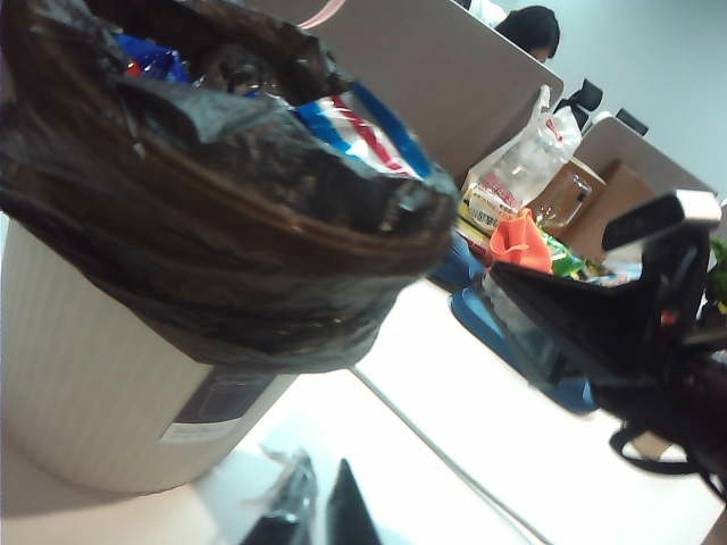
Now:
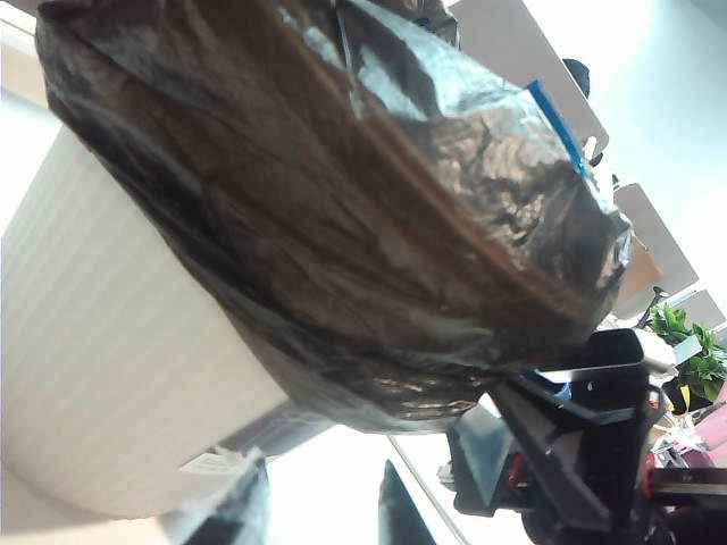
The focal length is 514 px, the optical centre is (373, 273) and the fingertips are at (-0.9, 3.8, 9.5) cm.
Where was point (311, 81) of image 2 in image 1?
[111, 143]
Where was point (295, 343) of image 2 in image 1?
[177, 319]
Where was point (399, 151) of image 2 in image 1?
[184, 172]
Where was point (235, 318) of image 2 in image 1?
[136, 312]
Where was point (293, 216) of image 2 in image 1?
[145, 230]
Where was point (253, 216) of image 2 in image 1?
[119, 236]
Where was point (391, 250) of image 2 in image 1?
[205, 238]
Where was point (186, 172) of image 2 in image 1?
[70, 218]
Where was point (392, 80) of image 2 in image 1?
[166, 128]
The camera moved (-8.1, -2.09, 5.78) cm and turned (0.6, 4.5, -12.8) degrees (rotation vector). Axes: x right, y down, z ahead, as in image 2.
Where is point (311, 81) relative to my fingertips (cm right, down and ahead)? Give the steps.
In image 1: (111, 143)
Lens distortion: small
With the camera's turn undone = (111, 143) rotated by (-0.6, -4.5, 12.8) degrees = (96, 82)
Parallax in x = 96 - 311 = -215 px
Pixels from centre = 96 - 373 = -277 px
Depth = (focal length × move right - pixels from centre × move ahead) / parallax = (514 × (-8.1) - (-277) × 5.78) / (-215) = (-4163.4 - (-1601.06)) / (-215) = -2562.34 / (-215) = 11.9 cm
Right of the camera = (x - centre x) × depth / focal length = (311 - 373) × 11.9 / 514 = -1.4 cm
Down from the camera = (y - centre y) × depth / focal length = (81 - 273) × 11.9 / 514 = -4.4 cm
Offset = (right, down, depth) - fingertips = (-1.4, -4.4, 11.9) - (-0.9, 3.8, 9.5) = (-0.5, -8.2, 2.4) cm
Is that point where the fingertips would close? no
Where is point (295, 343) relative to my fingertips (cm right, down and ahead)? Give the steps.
In image 1: (177, 319)
Lens distortion: small
With the camera's turn undone = (177, 319) rotated by (-0.6, -4.5, 12.8) degrees = (123, 275)
Parallax in x = 123 - 295 = -172 px
Pixels from centre = 123 - 373 = -250 px
Depth = (focal length × move right - pixels from centre × move ahead) / parallax = (514 × (-8.1) - (-250) × 5.78) / (-172) = (-4163.4 - (-1445)) / (-172) = -2718.4 / (-172) = 15.8 cm
Right of the camera = (x - centre x) × depth / focal length = (295 - 373) × 15.8 / 514 = -2.4 cm
Down from the camera = (y - centre y) × depth / focal length = (343 - 273) × 15.8 / 514 = 2.2 cm
Offset = (right, down, depth) - fingertips = (-2.4, 2.2, 15.8) - (-0.9, 3.8, 9.5) = (-1.5, -1.6, 6.3) cm
Is that point where the fingertips would close? no
